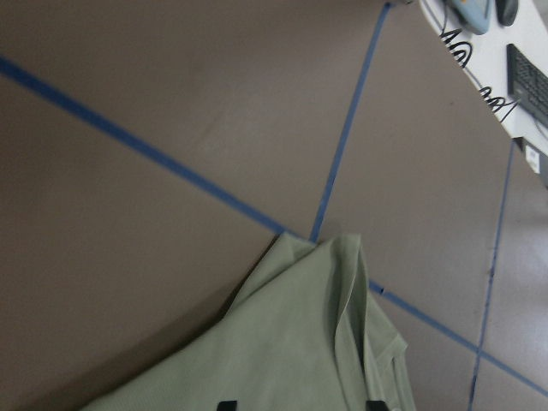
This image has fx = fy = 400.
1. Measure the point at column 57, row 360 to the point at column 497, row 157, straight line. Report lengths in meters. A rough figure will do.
0.70 meters
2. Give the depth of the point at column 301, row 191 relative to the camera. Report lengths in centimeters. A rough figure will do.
39 centimeters
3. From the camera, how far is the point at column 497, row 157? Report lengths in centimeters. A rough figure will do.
69 centimeters
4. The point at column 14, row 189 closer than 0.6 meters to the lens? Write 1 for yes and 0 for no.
1
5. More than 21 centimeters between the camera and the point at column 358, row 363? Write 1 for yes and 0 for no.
1
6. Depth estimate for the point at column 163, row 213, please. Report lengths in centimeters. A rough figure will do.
30 centimeters
